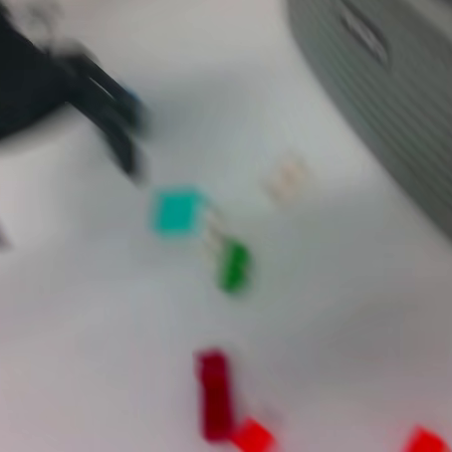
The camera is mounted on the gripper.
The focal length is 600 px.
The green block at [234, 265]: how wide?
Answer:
0.6 inches
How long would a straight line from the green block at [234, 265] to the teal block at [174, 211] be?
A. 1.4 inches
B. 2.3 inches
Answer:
B. 2.3 inches
